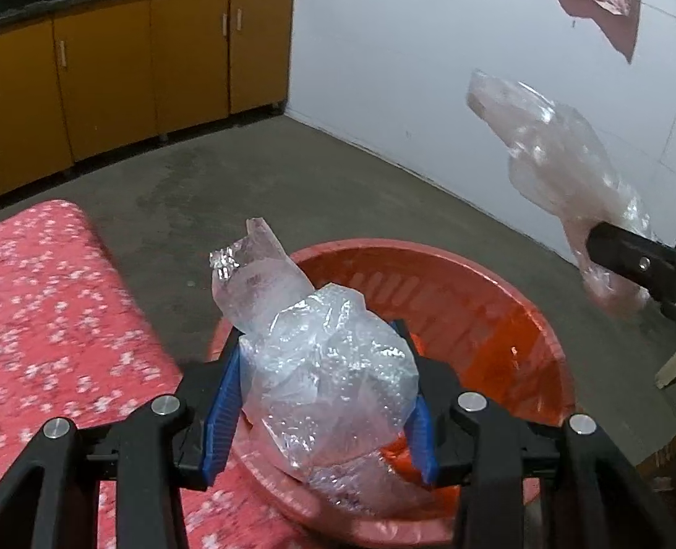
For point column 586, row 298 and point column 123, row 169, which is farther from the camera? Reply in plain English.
I think point column 123, row 169.
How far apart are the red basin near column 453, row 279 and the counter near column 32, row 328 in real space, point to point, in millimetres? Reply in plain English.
~391 mm
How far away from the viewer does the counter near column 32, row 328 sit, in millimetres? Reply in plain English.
237 mm or so.
